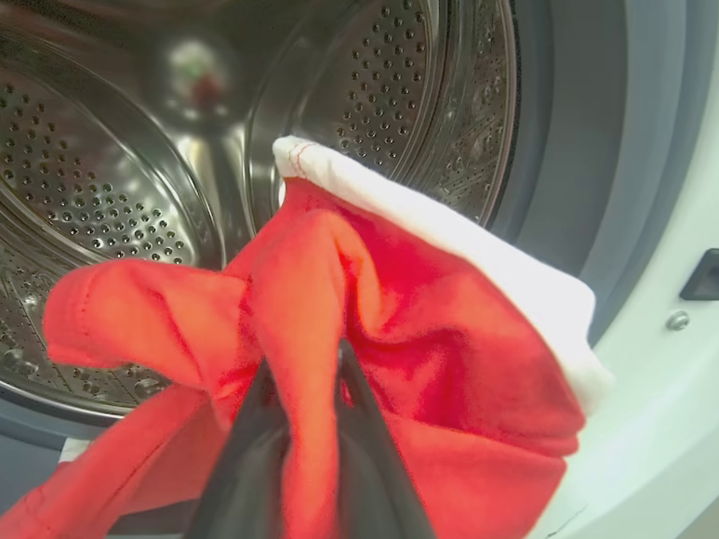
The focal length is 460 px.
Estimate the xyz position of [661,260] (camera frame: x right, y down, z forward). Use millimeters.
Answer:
(118, -3, 189)

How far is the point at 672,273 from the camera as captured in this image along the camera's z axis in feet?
0.634

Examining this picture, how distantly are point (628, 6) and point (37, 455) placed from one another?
0.995 ft

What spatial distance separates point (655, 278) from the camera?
192 millimetres

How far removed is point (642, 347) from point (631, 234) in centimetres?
6.1

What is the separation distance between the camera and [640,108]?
5.98 inches

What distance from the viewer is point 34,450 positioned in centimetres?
21.2

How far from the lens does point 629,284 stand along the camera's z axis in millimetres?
191

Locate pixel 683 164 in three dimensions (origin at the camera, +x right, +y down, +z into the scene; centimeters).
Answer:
(11.1, -3.6, 16.9)

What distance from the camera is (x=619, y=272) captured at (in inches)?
7.36

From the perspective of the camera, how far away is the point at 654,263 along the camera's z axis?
0.620ft

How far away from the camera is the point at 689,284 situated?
0.197m

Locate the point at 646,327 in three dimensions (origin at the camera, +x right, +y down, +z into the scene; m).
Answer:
(0.123, 0.026, 0.205)

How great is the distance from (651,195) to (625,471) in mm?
155

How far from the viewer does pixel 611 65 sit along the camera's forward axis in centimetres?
14.2
